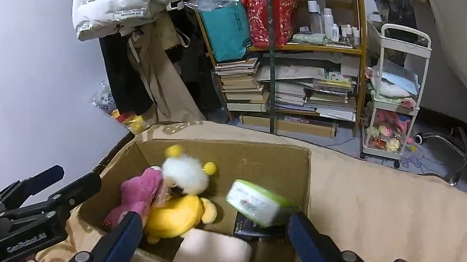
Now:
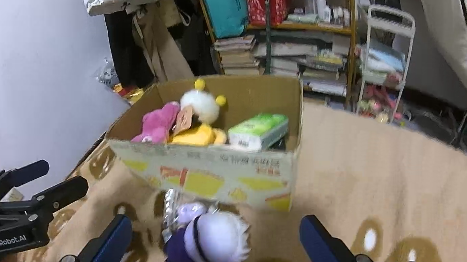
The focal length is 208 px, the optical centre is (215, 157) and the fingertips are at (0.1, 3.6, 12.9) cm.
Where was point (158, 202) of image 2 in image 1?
out of view
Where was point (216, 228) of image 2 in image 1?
out of view
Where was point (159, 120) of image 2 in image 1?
[139, 192]
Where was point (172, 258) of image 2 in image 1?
out of view
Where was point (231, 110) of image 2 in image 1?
[224, 177]
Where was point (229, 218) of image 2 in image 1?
out of view
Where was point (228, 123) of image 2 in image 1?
[221, 190]
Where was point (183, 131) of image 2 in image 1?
[167, 202]
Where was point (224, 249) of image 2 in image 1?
out of view
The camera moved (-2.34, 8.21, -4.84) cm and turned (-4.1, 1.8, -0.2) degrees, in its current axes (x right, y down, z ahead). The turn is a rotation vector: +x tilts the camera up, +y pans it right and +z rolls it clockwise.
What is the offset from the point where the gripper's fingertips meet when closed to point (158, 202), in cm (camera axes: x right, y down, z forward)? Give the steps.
In image 1: out of view, so can't triangulate
Depth by eye ≈ 30.4 cm
Right of the camera ≈ -8.8 cm
Down from the camera ≈ 6.8 cm
From the fingertips = (right, down, depth) − fingertips = (-8.8, 6.8, 30.4) − (0.1, 3.6, 12.9) = (-8.9, 3.2, 17.5) cm
Between the fingers? no
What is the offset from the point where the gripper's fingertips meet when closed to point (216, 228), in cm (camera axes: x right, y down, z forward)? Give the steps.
In image 1: out of view, so can't triangulate
Depth by eye ≈ 21.4 cm
Right of the camera ≈ 0.1 cm
Down from the camera ≈ 7.6 cm
From the fingertips = (right, down, depth) − fingertips = (0.1, 7.6, 21.4) − (0.1, 3.6, 12.9) = (0.0, 4.0, 8.5) cm
Between the fingers? no
